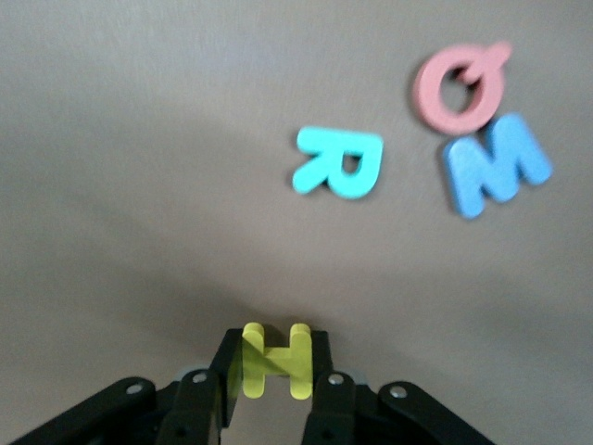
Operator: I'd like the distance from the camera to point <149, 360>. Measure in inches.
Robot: about 6.5 inches
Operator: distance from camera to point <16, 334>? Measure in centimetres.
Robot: about 16.3 centimetres
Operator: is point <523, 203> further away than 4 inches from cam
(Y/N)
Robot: Y
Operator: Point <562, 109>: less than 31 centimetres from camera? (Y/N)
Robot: Y
